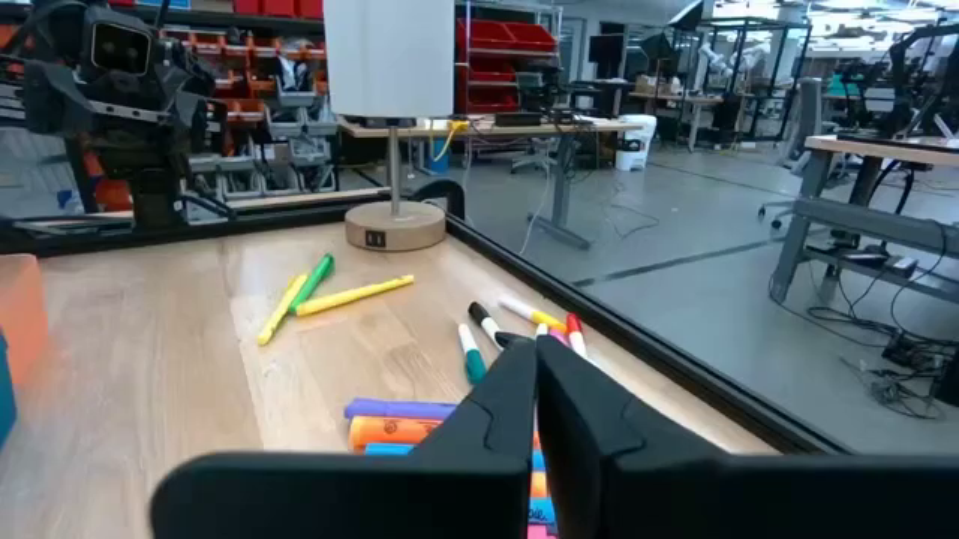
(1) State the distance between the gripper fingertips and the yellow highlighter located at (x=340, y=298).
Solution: About 40.6 cm
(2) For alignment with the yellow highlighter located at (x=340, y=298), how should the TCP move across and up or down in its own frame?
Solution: Left by 15.4 cm; down by 14.1 cm
